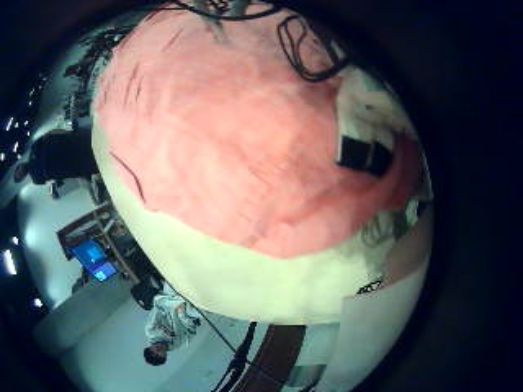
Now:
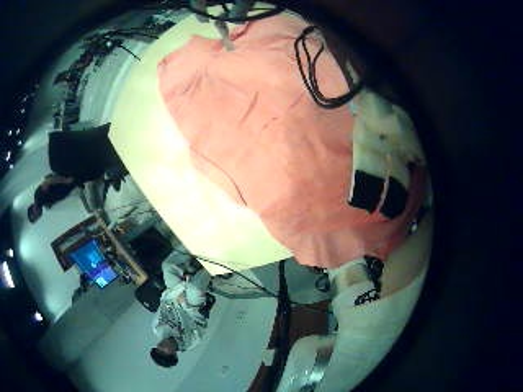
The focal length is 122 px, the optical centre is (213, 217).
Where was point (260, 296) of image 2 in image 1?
hidden
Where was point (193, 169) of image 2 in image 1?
[147, 208]
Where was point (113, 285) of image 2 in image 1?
[112, 279]
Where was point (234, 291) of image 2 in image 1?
hidden
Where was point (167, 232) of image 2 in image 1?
hidden
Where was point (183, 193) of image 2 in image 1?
[145, 230]
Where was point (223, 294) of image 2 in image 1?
hidden
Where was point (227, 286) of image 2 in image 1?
hidden
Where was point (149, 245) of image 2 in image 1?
hidden
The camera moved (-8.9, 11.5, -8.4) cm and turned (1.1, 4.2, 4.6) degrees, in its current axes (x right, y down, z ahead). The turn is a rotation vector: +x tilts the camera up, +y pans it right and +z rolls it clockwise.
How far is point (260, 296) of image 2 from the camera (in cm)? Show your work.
Same point in image 1: hidden, so can't triangulate
Depth ≈ 155.0 cm
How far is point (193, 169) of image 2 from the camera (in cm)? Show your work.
Same point in image 1: (147, 208)
Lens distortion: too large to triangulate
Depth ≈ 28.2 cm
